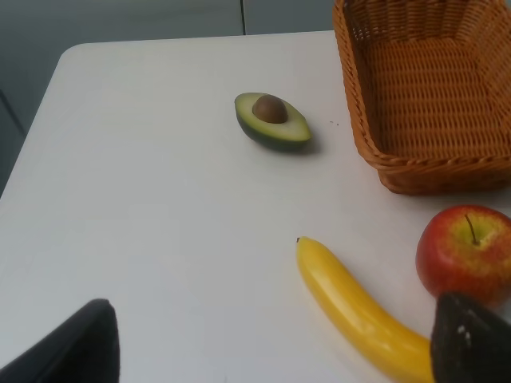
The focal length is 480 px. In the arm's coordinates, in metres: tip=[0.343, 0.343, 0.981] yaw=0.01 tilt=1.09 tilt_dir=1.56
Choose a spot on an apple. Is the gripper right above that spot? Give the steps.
Apple: at (465, 251)
Where the gripper would land: below the image
Error right in the image ≈ 0.155 m
Error up in the image ≈ 0.138 m
Image right, in the arm's axes = (cos(yaw), sin(yaw)) = (cos(0.01), sin(0.01)) = (1.000, 0.010)
Image up, in the arm's axes = (-sin(yaw), cos(yaw)) = (-0.010, 1.000)
Move = error right × image right + error up × image up = 0.155 × (1.000, 0.010) + 0.138 × (-0.010, 1.000) = (0.154, 0.140) m
Target = tip + move = (0.343, 0.343) + (0.154, 0.140) = (0.497, 0.483) m
Length of the move = √(0.154² + 0.140²) = 0.208 m
Lined up (within 0.02 m)? 0.208 ≥ 0.02, so no
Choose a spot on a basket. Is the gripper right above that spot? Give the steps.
Basket: at (415, 171)
Where the gripper would land: below the image
Error right in the image ≈ 0.136 m
Error up in the image ≈ 0.217 m
Image right, in the arm's axes = (cos(yaw), sin(yaw)) = (cos(0.01), sin(0.01)) = (1.000, 0.010)
Image up, in the arm's axes = (-sin(yaw), cos(yaw)) = (-0.010, 1.000)
Move = error right × image right + error up × image up = 0.136 × (1.000, 0.010) + 0.217 × (-0.010, 1.000) = (0.134, 0.218) m
Target = tip + move = (0.343, 0.343) + (0.134, 0.218) = (0.477, 0.561) m
Length of the move = √(0.134² + 0.218²) = 0.256 m
Lined up (within 0.02 m)? 0.256 ≥ 0.02, so no
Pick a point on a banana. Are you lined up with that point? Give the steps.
Banana: at (354, 312)
Where the gripper would land: below the image
Error right in the image ≈ 0.077 m
Error up in the image ≈ 0.107 m
Image right, in the arm's axes = (cos(yaw), sin(yaw)) = (cos(0.01), sin(0.01)) = (1.000, 0.010)
Image up, in the arm's axes = (-sin(yaw), cos(yaw)) = (-0.010, 1.000)
Move = error right × image right + error up × image up = 0.077 × (1.000, 0.010) + 0.107 × (-0.010, 1.000) = (0.076, 0.108) m
Target = tip + move = (0.343, 0.343) + (0.076, 0.108) = (0.419, 0.451) m
Length of the move = √(0.076² + 0.108²) = 0.132 m
Lined up (within 0.02 m)? 0.132 ≥ 0.02, so no
